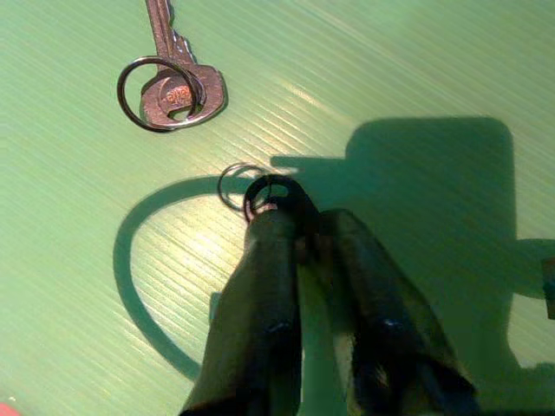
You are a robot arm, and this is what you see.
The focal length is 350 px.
Q: So how far away from us is the single key seen at [171, 87] in this picture? Round it.
A: roughly 11 cm
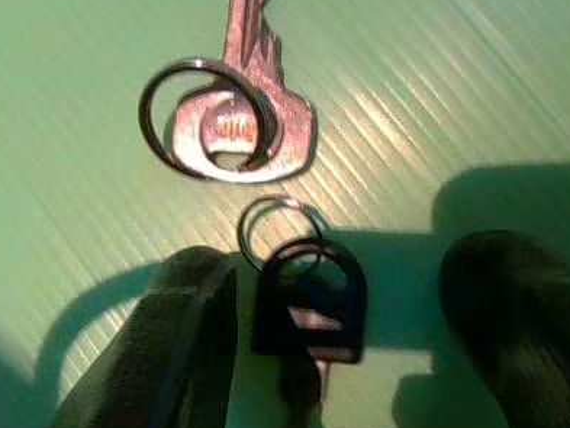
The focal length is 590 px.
Q: So how far away from us is the spot at [369, 299] in this picture? Round it.
A: roughly 11 cm
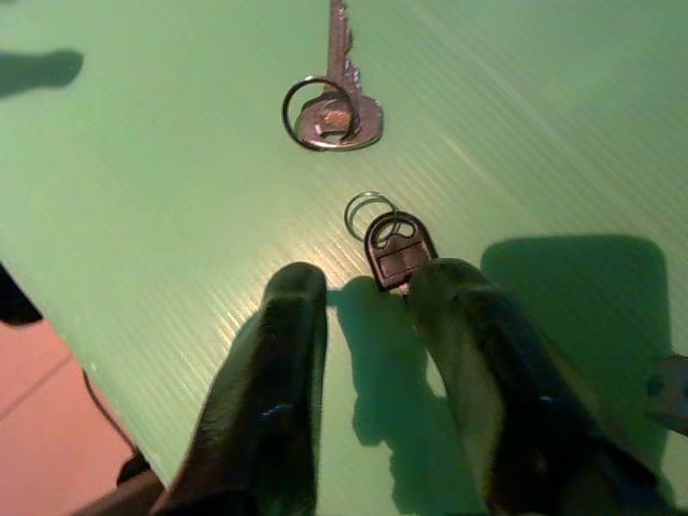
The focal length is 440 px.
Q: So how far away from us is the silver key seen at [331, 108] in this picture? Round it.
A: roughly 15 cm
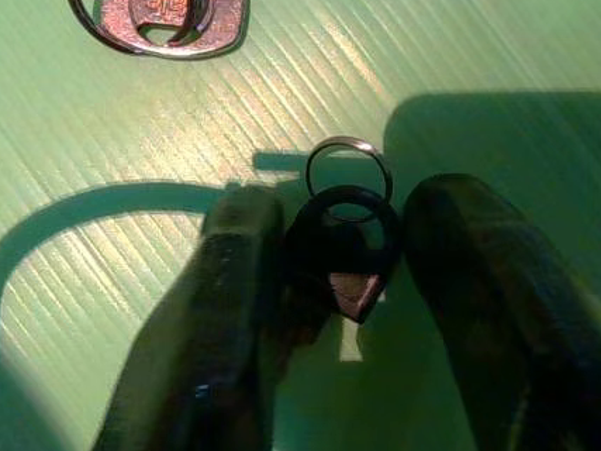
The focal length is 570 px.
Q: So how far away from us is the small dark-headed key seen at [344, 254] in this picture? Round it.
A: roughly 11 cm
